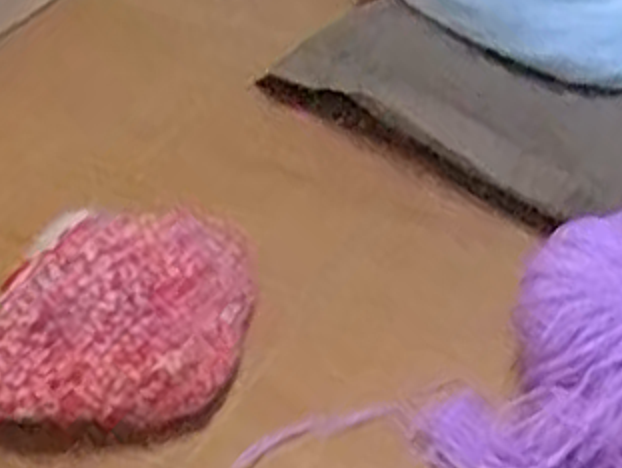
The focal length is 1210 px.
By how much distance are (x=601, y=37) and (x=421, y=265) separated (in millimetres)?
205

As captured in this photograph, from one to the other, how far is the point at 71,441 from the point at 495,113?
376 mm

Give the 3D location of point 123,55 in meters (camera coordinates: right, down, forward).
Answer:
(-0.160, -0.153, 1.037)

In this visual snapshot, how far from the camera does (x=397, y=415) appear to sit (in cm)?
68.7

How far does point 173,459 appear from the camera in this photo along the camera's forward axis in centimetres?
67.4

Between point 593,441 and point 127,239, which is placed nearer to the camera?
point 593,441

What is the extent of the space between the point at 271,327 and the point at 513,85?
255 mm

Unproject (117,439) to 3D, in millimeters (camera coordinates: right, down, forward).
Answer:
(-108, 115, 682)

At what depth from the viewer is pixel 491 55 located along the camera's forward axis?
2.801 ft

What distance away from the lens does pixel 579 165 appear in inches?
32.83

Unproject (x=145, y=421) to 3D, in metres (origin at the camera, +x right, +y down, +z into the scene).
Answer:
(-0.091, 0.102, 0.666)

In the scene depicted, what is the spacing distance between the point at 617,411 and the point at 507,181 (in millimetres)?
263

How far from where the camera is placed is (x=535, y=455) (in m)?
0.642

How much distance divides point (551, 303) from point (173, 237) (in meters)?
0.225

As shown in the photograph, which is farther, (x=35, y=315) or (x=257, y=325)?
(x=257, y=325)

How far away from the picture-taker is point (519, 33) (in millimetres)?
834

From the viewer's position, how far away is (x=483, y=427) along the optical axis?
66.3 cm

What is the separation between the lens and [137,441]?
2.237ft

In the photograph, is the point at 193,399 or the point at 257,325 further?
the point at 257,325

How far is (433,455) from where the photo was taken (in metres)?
0.665

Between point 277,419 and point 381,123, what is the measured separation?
11.39 inches
